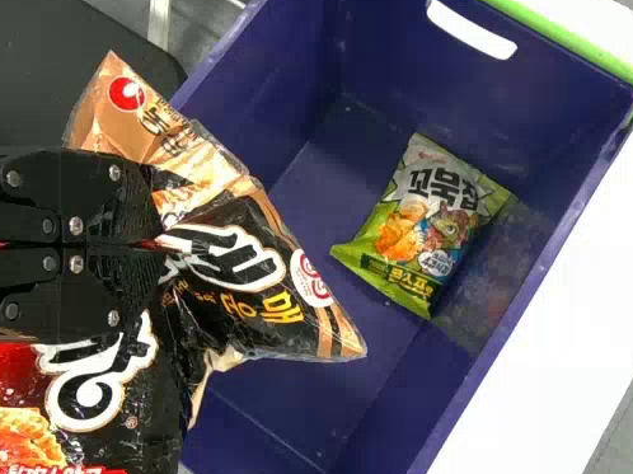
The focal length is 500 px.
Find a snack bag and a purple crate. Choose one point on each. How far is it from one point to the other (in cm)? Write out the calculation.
Snack bag: at (408, 248), depth ~ 37.7 cm
Purple crate: at (313, 454), depth ~ 37.0 cm
Difference in the image plane ~ 16.9 cm
Depth difference = 37.7 - 37.0 = 0.7 cm
Total distance = sqrt(difference in the image plane**2 + depth difference**2) = sqrt(16.9**2 + 0.7**2) = 16.9 cm
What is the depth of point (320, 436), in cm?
37.2
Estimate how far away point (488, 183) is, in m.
0.383
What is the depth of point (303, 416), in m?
0.375
